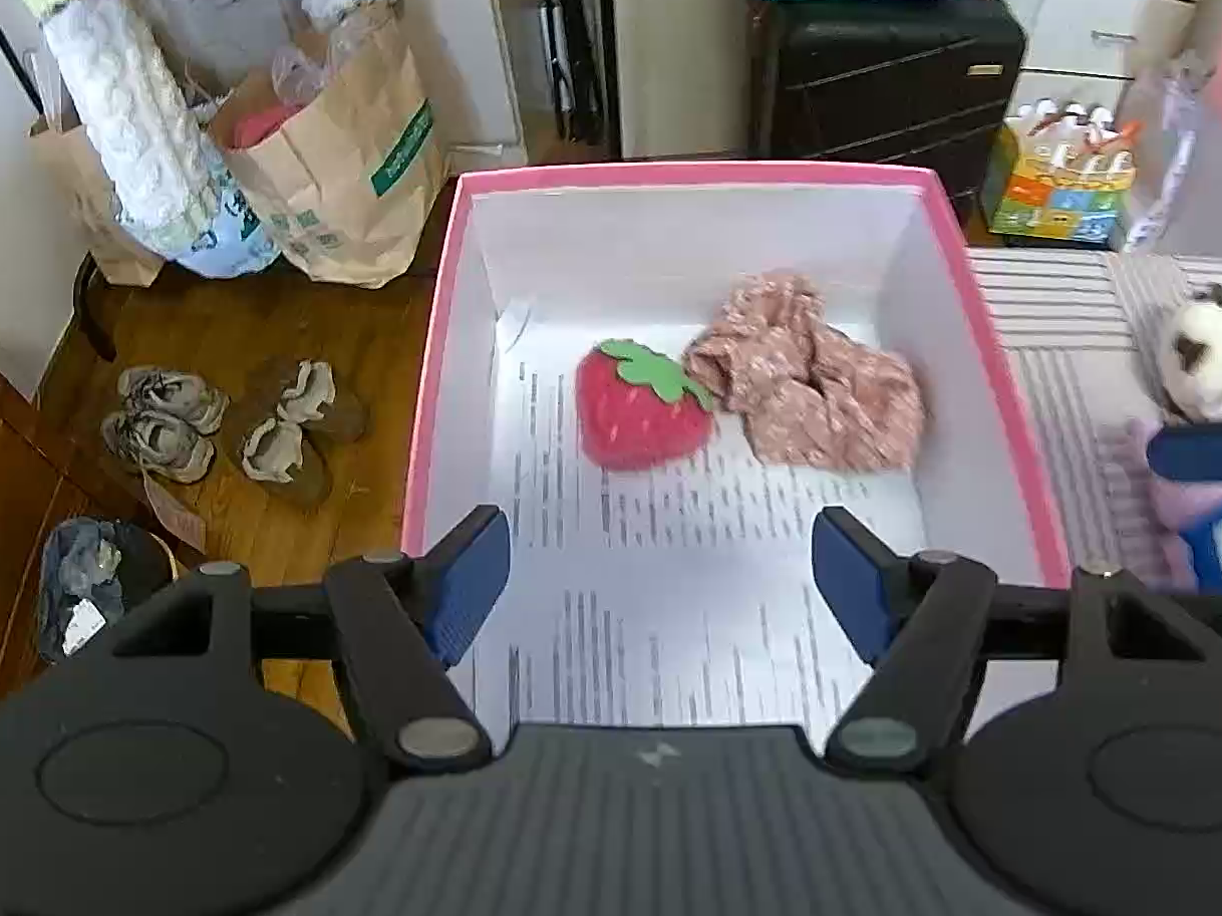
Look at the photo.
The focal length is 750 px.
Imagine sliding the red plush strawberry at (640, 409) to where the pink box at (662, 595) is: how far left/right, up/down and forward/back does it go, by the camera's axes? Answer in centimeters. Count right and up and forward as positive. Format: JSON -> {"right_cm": 1.0, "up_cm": -7.9, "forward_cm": -1.5}
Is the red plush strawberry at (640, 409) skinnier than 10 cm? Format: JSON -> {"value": true}
